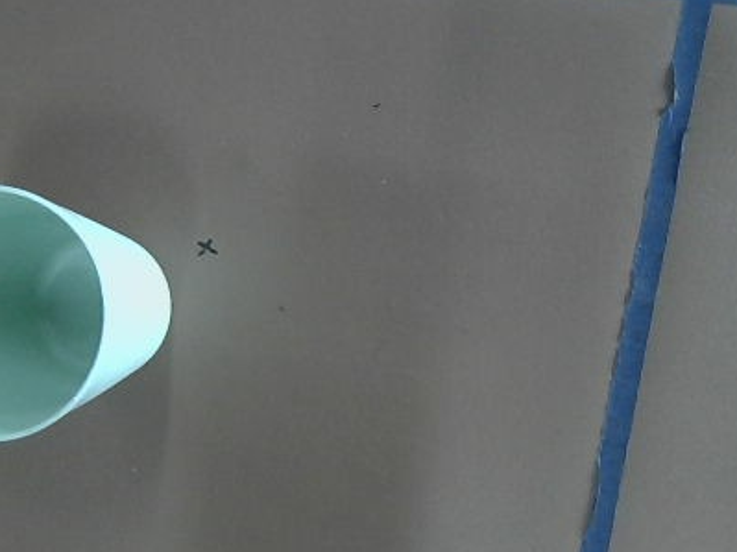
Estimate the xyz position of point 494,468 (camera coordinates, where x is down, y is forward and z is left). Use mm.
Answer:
(72, 317, -47)

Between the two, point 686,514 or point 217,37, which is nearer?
point 686,514

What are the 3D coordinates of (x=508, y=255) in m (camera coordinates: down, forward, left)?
(-0.007, 0.316, -0.052)

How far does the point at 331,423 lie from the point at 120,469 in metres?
0.09

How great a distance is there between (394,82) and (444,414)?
0.413 ft

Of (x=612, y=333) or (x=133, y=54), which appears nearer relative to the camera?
(x=612, y=333)

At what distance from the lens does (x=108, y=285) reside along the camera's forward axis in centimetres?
25.5

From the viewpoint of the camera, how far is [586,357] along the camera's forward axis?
313 millimetres

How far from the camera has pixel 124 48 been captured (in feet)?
1.09

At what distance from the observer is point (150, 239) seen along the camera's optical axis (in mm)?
332

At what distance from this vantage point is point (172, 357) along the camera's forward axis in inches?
13.05

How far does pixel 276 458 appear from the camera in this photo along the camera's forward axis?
327mm

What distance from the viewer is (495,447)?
1.040ft

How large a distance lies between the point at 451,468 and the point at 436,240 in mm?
86

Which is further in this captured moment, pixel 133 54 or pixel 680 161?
pixel 133 54

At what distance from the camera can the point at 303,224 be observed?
32.5cm

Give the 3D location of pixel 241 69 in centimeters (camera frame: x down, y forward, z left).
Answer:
(-7.8, 32.8, 4.8)

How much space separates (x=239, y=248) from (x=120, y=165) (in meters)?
0.06

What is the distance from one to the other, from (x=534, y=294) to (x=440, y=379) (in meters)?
0.05

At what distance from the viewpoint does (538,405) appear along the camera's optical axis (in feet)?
1.03

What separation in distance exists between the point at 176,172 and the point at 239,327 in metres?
0.06
